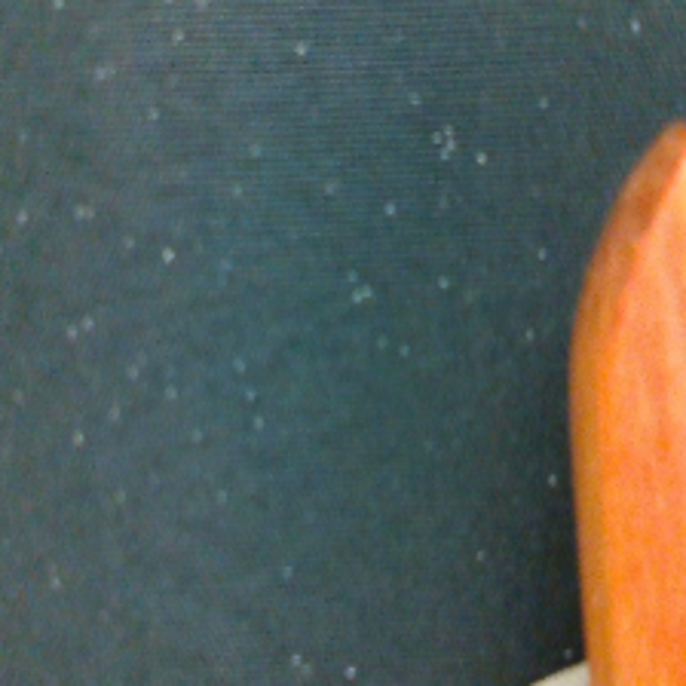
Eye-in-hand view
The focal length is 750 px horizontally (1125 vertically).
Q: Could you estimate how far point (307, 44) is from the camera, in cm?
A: approx. 7.4 cm
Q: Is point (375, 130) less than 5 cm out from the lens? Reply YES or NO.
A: NO
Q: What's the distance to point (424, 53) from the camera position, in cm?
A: approx. 7.4 cm
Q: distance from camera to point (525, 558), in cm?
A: approx. 7.6 cm
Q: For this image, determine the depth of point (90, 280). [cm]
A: approx. 7.5 cm
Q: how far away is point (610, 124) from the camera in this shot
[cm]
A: approx. 7.4 cm
